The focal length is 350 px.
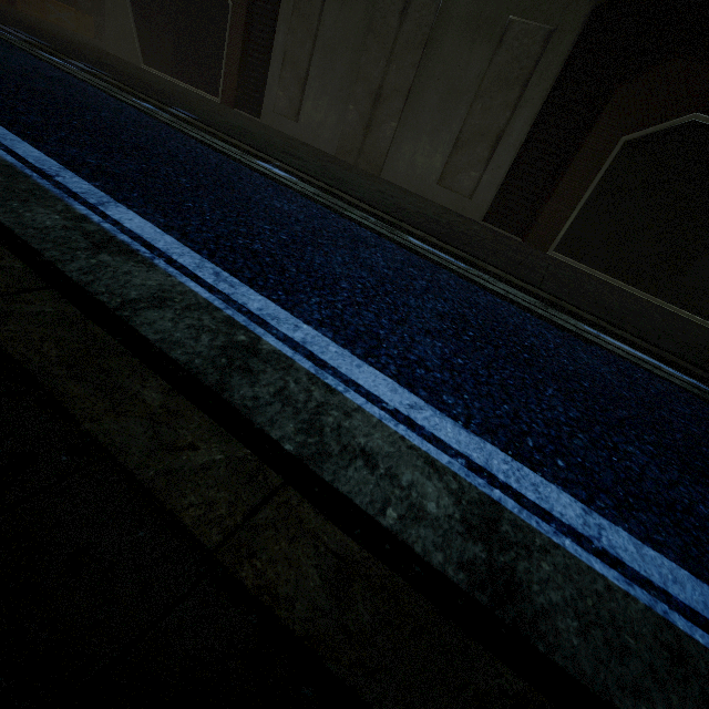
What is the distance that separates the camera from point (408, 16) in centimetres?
840

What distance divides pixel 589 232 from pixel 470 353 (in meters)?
7.91

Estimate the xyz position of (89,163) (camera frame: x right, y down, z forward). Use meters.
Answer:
(-2.11, -1.52, 2.82)

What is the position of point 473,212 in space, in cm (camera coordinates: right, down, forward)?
(307, -366, 912)

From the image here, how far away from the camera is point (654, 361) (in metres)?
3.84

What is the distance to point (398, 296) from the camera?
277 cm

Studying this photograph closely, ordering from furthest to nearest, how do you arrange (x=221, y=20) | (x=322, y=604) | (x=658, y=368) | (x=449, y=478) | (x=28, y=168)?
1. (x=221, y=20)
2. (x=658, y=368)
3. (x=28, y=168)
4. (x=449, y=478)
5. (x=322, y=604)

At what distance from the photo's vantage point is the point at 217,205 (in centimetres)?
307

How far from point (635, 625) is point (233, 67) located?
1491 cm

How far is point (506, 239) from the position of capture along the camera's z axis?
26.4 feet

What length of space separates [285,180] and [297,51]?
25.7 ft

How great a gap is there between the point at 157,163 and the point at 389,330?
3.06 meters

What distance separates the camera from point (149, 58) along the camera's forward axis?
1280cm

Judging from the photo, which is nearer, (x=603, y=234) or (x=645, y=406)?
(x=645, y=406)

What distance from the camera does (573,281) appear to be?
246 inches

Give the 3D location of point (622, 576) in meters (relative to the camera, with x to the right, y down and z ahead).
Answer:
(0.94, 0.78, 1.24)

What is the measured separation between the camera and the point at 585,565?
1228 mm

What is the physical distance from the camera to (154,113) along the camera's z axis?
19.3ft

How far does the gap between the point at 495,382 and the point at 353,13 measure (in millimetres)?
11265

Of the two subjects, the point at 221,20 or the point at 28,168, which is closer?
the point at 28,168

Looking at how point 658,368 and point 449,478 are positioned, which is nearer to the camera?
point 449,478

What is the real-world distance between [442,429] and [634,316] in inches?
222

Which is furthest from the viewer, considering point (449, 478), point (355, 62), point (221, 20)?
point (221, 20)
